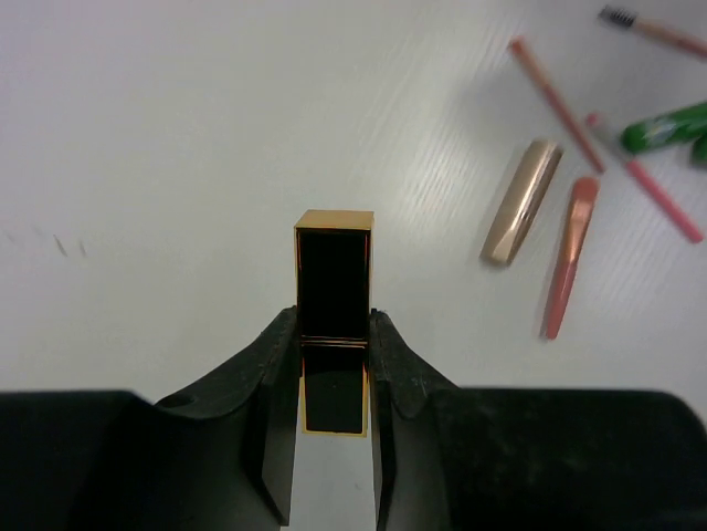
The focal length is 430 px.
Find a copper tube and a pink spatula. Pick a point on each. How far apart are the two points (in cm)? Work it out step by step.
Copper tube: pixel (521, 202), depth: about 27.0 cm
Pink spatula: pixel (565, 270), depth: about 27.2 cm
Offset in the image plane: about 5.1 cm
Depth offset = 27.2 - 27.0 = 0.2 cm
Total distance = sqrt(offset in the image plane^2 + depth offset^2) = sqrt(5.1^2 + 0.2^2) = 5.1 cm
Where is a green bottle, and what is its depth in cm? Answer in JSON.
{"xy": [662, 127], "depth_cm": 25.9}
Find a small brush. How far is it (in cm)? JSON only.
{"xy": [652, 28], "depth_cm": 27.5}
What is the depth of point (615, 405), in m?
0.034
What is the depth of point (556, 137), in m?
0.281
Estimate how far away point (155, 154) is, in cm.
31.0
